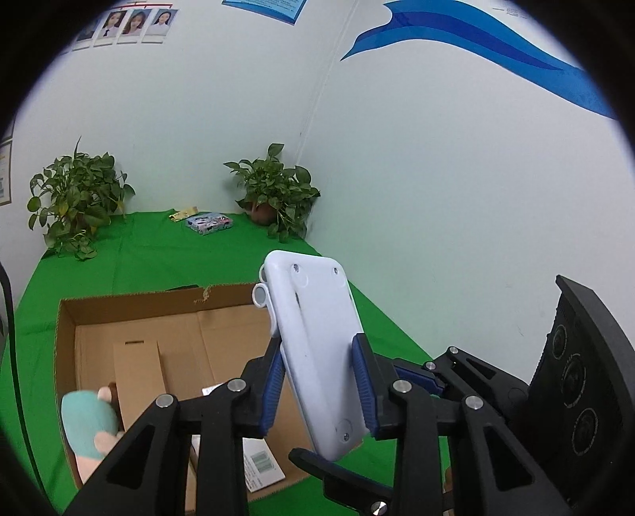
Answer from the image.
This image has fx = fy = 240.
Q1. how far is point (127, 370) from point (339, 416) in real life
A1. About 0.323 metres.

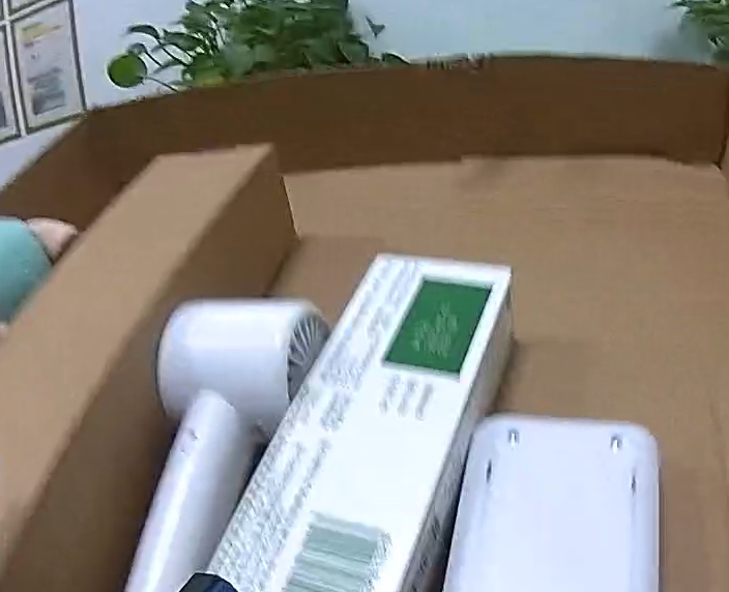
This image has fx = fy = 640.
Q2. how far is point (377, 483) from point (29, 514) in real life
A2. About 0.105 metres.

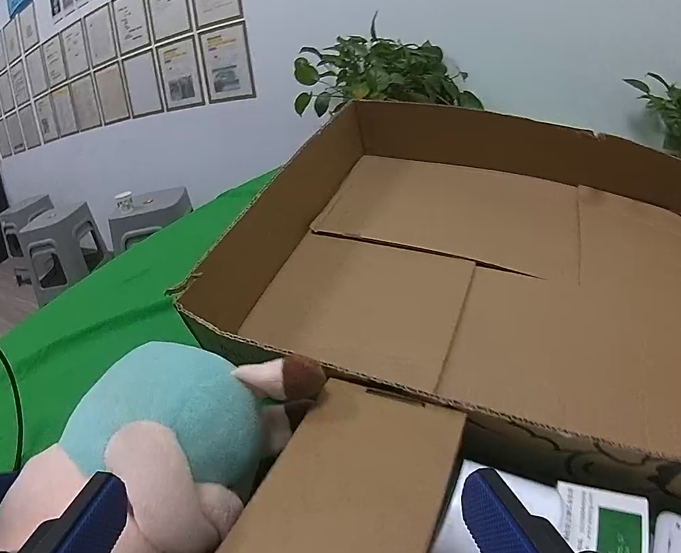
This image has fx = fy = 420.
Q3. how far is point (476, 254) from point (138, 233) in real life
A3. About 1.645 metres.

